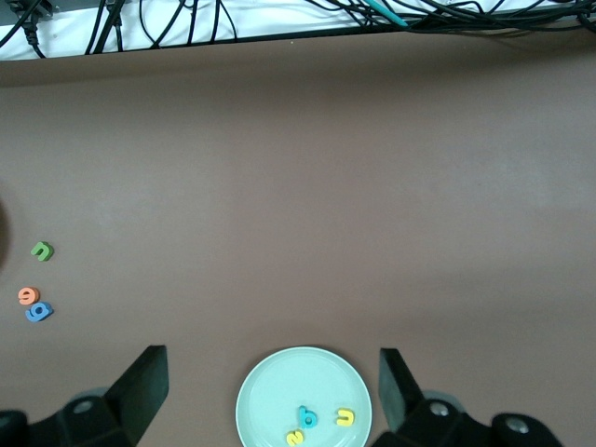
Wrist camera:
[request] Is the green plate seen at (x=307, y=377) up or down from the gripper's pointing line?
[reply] down
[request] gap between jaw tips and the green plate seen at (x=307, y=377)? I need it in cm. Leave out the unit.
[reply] 41.6
